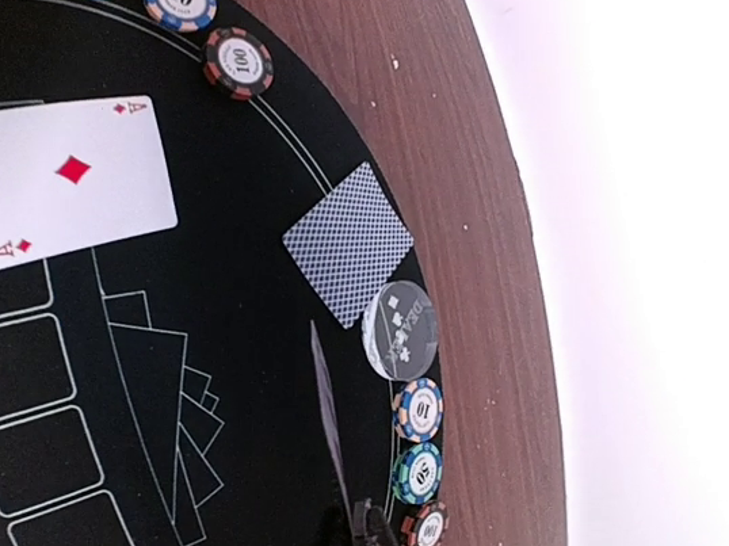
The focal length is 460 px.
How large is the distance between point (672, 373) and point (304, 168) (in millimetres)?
417

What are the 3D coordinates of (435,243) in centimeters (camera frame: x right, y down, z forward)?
(5.1, -2.1, 32.5)

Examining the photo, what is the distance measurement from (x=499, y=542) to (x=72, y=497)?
1.143 ft

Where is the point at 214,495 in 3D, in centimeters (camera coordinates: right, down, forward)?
(-6.5, 9.7, 17.8)

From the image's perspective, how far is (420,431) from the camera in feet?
0.871

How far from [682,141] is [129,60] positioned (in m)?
0.451

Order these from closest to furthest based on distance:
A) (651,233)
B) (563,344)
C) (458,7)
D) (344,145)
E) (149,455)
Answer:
1. (149,455)
2. (344,145)
3. (651,233)
4. (458,7)
5. (563,344)

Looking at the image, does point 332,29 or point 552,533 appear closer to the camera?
point 332,29

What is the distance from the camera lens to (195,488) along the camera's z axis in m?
0.172

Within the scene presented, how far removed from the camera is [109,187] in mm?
163

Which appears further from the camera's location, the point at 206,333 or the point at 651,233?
the point at 651,233

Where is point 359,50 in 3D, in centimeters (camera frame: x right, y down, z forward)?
(-0.2, -15.5, 29.6)

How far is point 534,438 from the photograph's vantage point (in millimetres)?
411

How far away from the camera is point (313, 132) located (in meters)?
0.250

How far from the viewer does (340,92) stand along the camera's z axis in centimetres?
27.5

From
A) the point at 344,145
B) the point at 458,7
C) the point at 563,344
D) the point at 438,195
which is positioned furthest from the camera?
the point at 563,344

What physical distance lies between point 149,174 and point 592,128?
0.415 metres

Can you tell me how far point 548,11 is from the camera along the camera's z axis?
1.359 ft

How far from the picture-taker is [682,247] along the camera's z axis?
376 millimetres

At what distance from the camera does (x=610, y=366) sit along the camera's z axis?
44.2 centimetres

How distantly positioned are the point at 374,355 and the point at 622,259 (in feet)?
1.022

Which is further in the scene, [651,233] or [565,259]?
[565,259]

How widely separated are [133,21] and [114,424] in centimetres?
18.0
